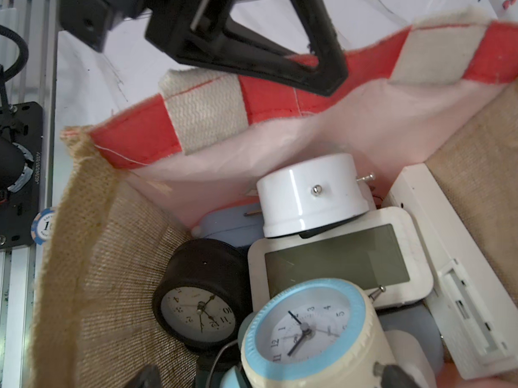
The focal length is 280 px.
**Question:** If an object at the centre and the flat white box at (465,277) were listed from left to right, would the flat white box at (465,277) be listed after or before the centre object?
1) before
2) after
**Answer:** 2

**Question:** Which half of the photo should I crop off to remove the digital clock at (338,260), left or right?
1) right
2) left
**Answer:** 1

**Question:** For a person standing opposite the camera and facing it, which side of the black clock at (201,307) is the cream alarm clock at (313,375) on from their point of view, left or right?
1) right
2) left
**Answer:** 2

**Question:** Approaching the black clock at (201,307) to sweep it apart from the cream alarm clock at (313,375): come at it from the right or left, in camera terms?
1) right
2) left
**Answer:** 1

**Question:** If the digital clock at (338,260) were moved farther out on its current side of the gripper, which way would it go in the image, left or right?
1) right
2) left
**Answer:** 1

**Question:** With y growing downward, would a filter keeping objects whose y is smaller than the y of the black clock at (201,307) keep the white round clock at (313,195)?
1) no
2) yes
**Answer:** 2

